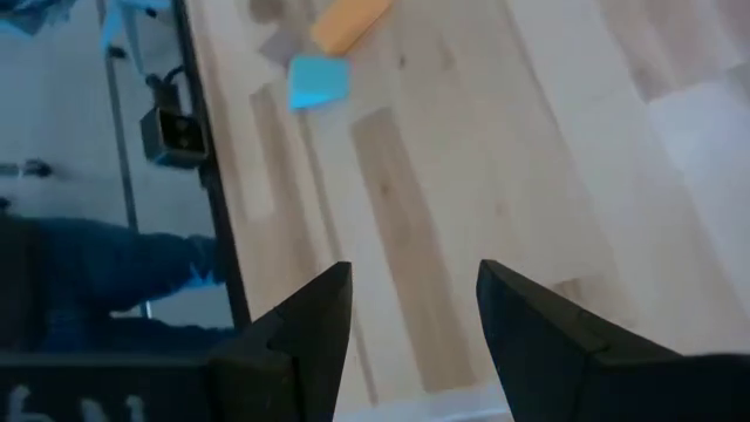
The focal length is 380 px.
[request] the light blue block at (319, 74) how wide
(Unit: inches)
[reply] About 1.8 inches, judging by the image.
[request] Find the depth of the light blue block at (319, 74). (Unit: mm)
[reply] Around 290 millimeters.
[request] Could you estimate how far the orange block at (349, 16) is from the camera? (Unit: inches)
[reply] I'd say 11.1 inches.
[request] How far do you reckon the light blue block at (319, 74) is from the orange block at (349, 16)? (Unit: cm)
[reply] I get 4.7 centimeters.
